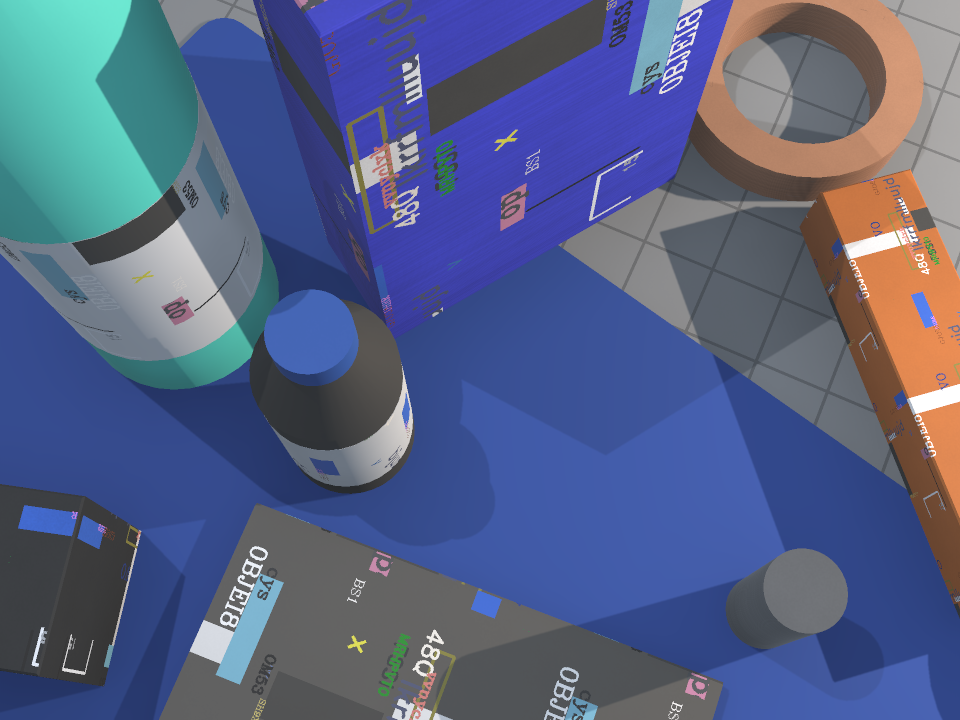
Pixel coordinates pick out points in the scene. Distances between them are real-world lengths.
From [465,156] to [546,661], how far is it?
20.4cm

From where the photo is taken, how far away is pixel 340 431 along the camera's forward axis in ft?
1.331

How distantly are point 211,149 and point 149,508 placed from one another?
6.88 inches

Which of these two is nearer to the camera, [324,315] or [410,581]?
[324,315]

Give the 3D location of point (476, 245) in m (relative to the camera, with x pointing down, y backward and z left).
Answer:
(-0.047, -0.473, 0.001)

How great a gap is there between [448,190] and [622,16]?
0.284ft

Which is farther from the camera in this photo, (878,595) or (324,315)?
(878,595)

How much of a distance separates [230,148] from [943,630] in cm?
38.3

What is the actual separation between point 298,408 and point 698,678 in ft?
0.643

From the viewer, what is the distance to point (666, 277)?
1.724 feet

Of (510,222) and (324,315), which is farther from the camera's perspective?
(510,222)

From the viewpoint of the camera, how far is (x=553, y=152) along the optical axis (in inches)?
17.17

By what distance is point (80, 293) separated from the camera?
1.313ft

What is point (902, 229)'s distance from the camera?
49.1 cm

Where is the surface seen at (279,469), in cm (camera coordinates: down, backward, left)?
(4.7, -49.6, 8.7)

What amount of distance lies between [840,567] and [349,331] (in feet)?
0.788

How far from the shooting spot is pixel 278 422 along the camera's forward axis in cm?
40.7

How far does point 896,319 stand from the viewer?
47.8 cm

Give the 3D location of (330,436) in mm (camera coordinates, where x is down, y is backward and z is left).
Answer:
(27, -406, 53)

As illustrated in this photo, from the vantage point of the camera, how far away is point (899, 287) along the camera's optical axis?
19.00 inches

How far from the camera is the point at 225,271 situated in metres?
0.438
